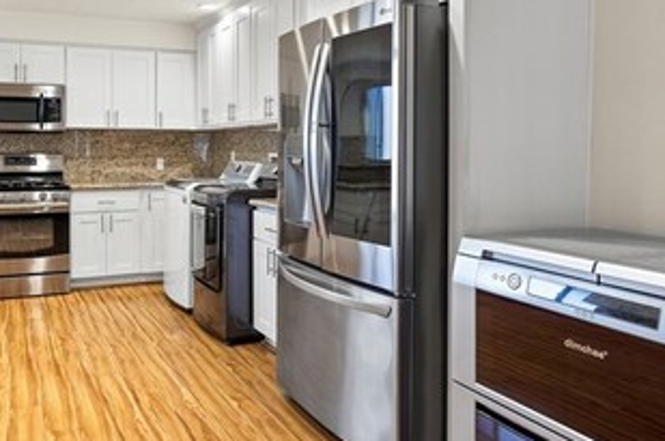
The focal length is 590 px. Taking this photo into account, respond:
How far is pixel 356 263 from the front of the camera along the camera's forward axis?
2.36 m

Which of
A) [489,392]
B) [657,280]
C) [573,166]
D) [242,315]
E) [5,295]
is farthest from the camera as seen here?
[5,295]

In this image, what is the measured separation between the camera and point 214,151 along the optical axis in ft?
18.7

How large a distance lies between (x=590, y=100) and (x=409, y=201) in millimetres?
850

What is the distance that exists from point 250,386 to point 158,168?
309 cm

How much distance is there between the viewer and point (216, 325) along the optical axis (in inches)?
154

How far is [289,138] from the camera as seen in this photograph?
2733 mm

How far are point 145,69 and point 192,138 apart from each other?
36.0 inches

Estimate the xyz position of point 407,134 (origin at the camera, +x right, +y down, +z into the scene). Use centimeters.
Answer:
(25, -31, 213)

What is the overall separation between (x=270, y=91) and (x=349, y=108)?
1868mm

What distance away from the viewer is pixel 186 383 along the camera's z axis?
3.15m

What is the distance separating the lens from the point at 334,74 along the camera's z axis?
239 centimetres

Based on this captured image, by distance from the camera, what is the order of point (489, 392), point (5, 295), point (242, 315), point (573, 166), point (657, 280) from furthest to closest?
point (5, 295) > point (242, 315) > point (573, 166) > point (489, 392) > point (657, 280)

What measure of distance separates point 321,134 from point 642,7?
1.21m

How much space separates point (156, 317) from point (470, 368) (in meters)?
2.82

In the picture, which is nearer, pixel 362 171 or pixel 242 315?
pixel 362 171

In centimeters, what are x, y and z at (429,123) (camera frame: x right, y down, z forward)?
(33, -36, 218)

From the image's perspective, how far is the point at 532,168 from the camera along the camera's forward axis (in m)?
2.33

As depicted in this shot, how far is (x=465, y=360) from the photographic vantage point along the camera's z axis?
6.94 ft

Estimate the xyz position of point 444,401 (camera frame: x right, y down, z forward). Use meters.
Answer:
(0.37, 0.63, 2.34)

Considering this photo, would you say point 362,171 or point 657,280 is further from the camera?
point 362,171

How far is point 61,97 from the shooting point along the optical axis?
15.7 feet
